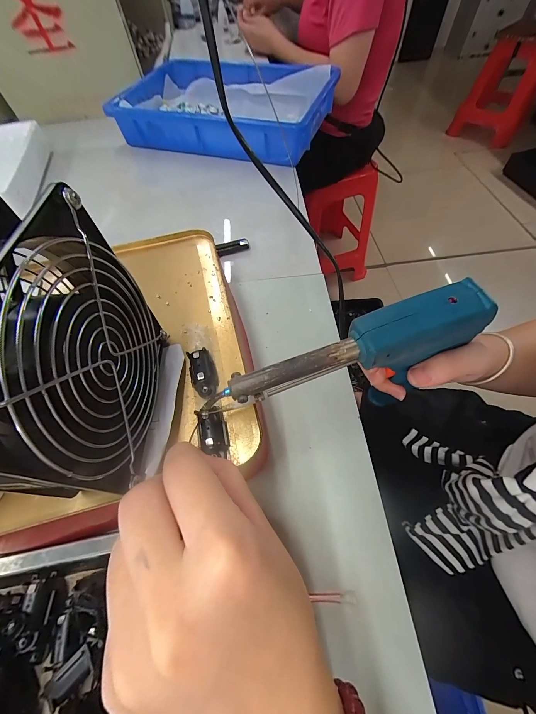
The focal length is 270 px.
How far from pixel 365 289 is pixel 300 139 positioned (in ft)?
3.600

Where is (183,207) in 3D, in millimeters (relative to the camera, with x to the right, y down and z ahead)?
(-129, -229, 419)

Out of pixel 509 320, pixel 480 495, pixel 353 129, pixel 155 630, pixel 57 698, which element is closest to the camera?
pixel 155 630

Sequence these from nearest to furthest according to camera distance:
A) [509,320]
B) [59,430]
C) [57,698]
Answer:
[59,430] → [57,698] → [509,320]

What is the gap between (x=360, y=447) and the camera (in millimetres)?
233

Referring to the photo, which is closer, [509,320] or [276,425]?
[276,425]

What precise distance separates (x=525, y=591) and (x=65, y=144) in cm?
91.7

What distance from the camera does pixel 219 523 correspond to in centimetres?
9.3

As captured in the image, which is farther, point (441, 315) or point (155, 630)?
point (441, 315)

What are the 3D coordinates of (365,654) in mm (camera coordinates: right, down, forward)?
(60, 184, 169)

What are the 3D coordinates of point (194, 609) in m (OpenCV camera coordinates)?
(-0.021, 0.072, 0.078)

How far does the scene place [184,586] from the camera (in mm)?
82

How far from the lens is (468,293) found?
0.523 ft

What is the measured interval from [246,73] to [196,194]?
32.4 cm

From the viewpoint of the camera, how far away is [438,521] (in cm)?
29.6

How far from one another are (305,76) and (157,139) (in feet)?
1.004

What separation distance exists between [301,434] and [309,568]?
3.66 inches

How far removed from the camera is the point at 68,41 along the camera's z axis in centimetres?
49.8

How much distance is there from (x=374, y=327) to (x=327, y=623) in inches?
7.49

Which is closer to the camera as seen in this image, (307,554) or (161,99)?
(307,554)

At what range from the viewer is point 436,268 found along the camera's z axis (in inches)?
56.34

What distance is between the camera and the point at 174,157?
0.497 metres

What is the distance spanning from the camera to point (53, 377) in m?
0.105
